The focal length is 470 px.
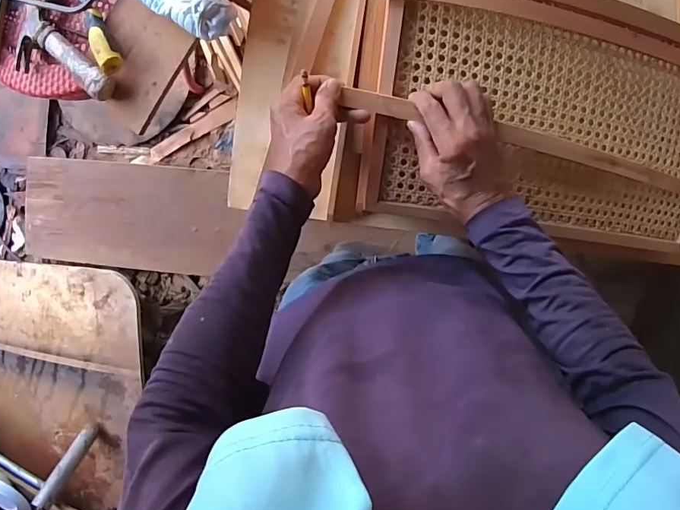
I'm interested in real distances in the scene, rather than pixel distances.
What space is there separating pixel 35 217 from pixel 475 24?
1.258 m

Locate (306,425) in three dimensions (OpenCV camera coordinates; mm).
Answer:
(-13, 68, 178)

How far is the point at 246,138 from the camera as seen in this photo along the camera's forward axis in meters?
0.566

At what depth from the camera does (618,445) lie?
7.21 inches

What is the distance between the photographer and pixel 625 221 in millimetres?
544

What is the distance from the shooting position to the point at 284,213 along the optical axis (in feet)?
1.396

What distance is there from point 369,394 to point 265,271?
158 mm

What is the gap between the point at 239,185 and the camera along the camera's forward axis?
581 mm

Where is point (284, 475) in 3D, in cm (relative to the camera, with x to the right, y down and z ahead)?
(-1.9, 7.8, 15.1)

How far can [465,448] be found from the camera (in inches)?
10.05

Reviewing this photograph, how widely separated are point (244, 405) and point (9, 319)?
1295 millimetres

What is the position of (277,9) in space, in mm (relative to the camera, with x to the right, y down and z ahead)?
(-77, -304, 520)

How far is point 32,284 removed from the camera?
119.7cm

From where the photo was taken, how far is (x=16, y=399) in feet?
4.131

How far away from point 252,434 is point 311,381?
185 millimetres

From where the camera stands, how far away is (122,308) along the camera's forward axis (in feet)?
3.881
